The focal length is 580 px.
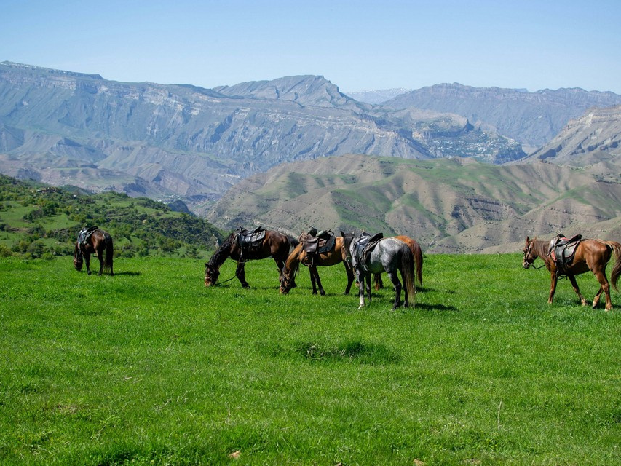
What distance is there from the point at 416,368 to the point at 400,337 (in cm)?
278

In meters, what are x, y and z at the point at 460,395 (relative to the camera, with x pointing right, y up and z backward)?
(2.95, -3.19, -11.35)

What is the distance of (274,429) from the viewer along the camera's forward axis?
8722 millimetres

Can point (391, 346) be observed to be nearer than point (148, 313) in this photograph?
Yes

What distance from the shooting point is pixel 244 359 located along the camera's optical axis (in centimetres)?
1376

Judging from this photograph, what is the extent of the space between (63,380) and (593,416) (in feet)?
33.2

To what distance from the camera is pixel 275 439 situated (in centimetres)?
847

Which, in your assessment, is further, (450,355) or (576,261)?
(576,261)

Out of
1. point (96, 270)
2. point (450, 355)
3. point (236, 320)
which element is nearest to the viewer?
point (450, 355)

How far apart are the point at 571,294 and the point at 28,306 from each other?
19.7 m

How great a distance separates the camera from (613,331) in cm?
1636

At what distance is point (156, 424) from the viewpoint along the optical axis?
8.90 metres

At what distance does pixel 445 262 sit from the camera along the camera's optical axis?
101 ft

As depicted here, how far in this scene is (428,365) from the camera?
13390 millimetres

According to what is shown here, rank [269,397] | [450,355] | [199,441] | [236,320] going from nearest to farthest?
[199,441] → [269,397] → [450,355] → [236,320]

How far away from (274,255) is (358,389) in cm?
1412

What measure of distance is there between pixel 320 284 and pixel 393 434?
13770mm

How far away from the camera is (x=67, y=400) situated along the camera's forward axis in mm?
10071

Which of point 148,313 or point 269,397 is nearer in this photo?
point 269,397

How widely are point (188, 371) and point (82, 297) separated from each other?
35.3 feet

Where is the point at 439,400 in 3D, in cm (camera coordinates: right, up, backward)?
(246, -320, -1099)

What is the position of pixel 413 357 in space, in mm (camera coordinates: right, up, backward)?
(2534, -3060, -14126)

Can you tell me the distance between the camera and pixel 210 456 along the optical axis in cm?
796
